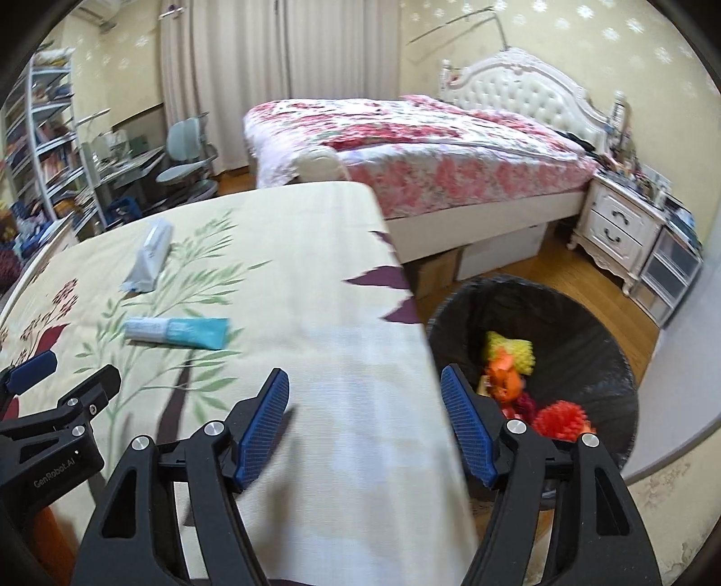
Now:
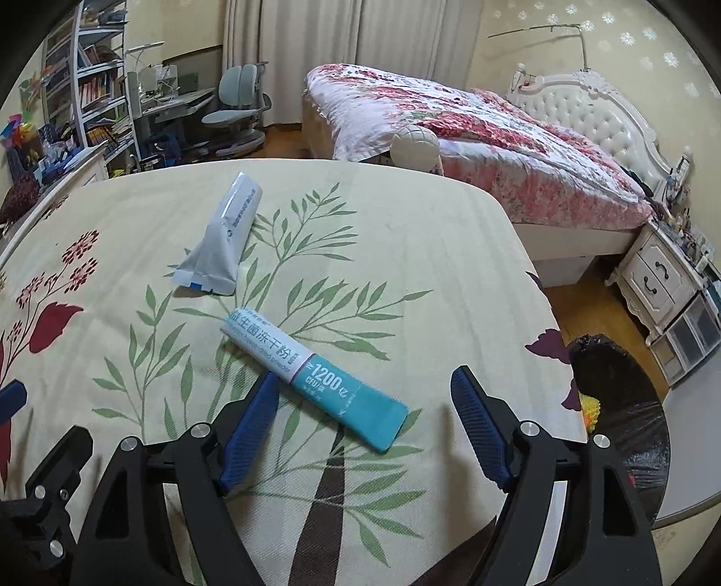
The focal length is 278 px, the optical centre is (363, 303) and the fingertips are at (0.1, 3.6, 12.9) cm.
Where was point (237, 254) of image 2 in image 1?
[157, 267]
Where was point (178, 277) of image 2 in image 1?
[124, 288]
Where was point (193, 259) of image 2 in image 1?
[130, 275]
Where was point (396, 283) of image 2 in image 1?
[249, 261]
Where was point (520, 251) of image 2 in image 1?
[369, 219]
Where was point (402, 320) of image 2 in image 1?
[245, 281]
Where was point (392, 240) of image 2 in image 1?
[256, 236]
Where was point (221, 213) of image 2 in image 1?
[144, 244]
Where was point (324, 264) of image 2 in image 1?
[206, 262]
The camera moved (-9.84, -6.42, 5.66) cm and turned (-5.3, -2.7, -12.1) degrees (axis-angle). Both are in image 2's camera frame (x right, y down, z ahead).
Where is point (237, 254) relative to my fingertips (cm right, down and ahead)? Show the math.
In image 1: (157, 267)
Lens distortion: too large to triangulate
Depth by eye ≈ 15.9 cm
Right of the camera ≈ -7.9 cm
Down from the camera ≈ -3.0 cm
From the fingertips = (right, down, depth) - fingertips = (-7.9, -3.0, 15.9) - (0.1, 3.6, 12.9) = (-8.0, -6.6, 3.0) cm
Between the fingers? no
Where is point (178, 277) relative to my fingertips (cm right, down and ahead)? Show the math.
In image 1: (124, 288)
Lens distortion: too large to triangulate
Depth by eye ≈ 14.0 cm
Right of the camera ≈ -11.2 cm
Down from the camera ≈ -1.5 cm
From the fingertips = (right, down, depth) - fingertips = (-11.2, -1.5, 14.0) - (0.1, 3.6, 12.9) = (-11.3, -5.1, 1.1) cm
Between the fingers? no
